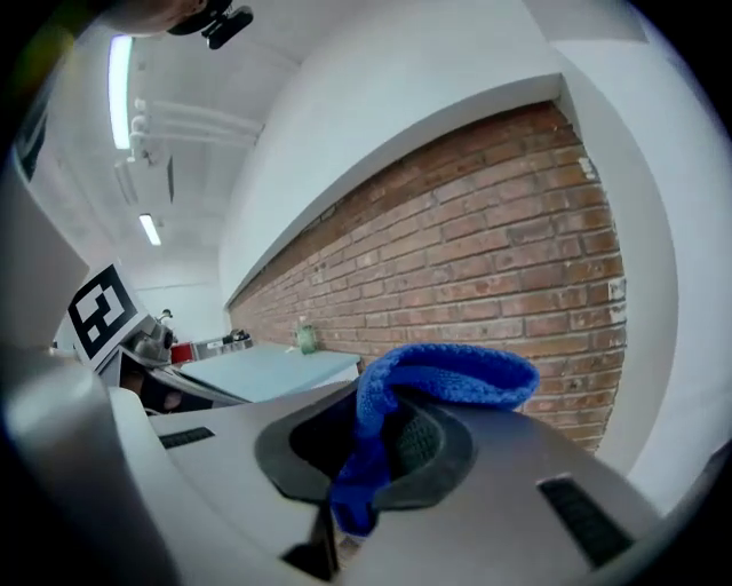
How much farther pixel 246,193 is than pixel 390,134 from the camera: 101.8 cm.
In this image, the depth of pixel 301,244 is roughly 101.5 cm.
As the crow flies, pixel 390,134 to pixel 291,317 is 119.6 cm.
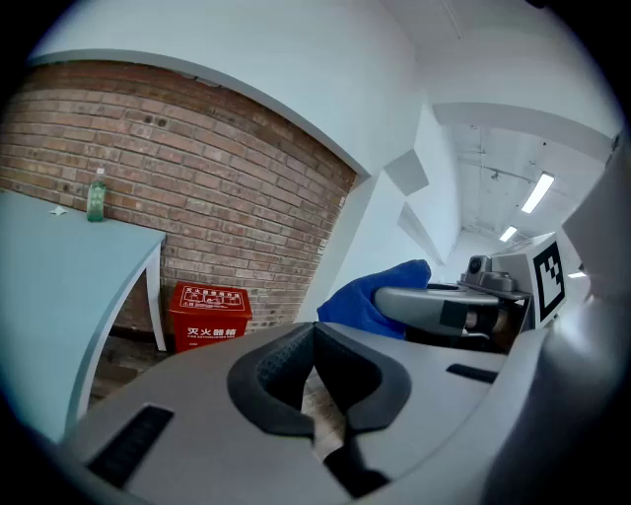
How much farther pixel 396,146 is than pixel 406,302 from the camera: 64.3 cm.
In this image, the depth of pixel 427,207 is roughly 141.5 cm.
As the crow flies, pixel 406,302 to pixel 427,207 is 185.1 cm.
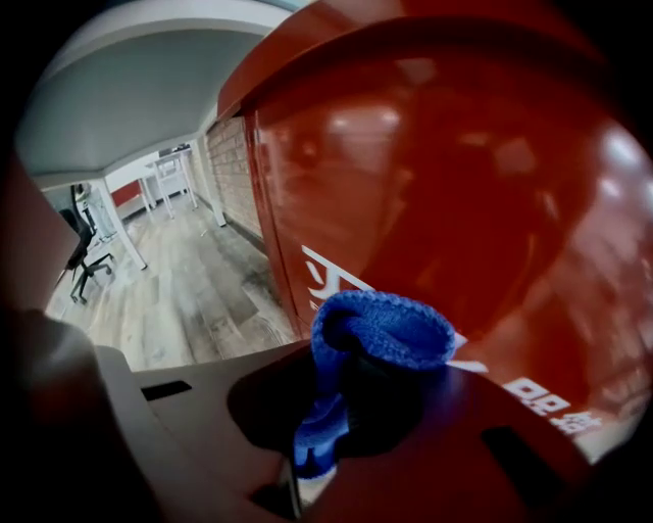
How much farther pixel 210,245 is than pixel 374,284 from the camera: 83.5 cm.
In this image, the depth of pixel 394,280 is roughly 6.9 cm.
As the crow flies, pixel 394,280 to pixel 228,208 is 126.3 cm.
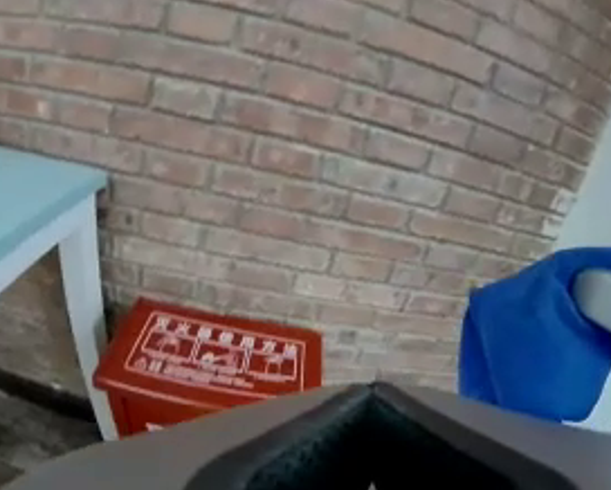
How much farther the box at 210,356 is than the cloth at 555,322 from the camera: 45.2 cm.
In this image, the depth of pixel 95,212 is roughly 60.3 cm.
As the crow flies, the cloth at 555,322 to pixel 499,374 is 3.7 cm.
